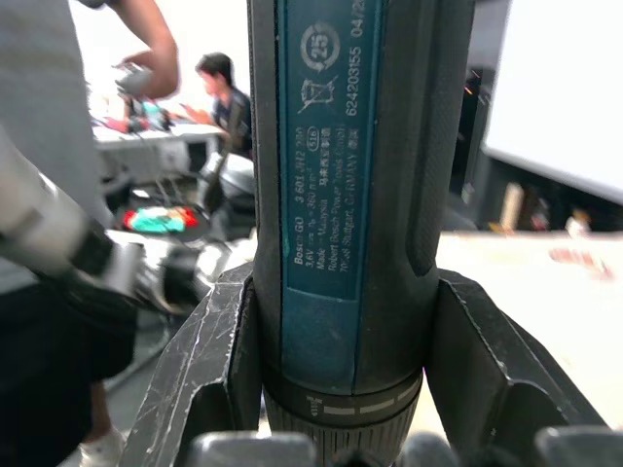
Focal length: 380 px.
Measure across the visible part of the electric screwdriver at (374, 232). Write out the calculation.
True span ~ 3.2 cm
Edges: (259, 232), (439, 232)
Span in the image = 439 - 259 = 180 px
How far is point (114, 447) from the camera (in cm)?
99.8
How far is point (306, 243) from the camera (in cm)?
6.5
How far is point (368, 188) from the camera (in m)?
0.061
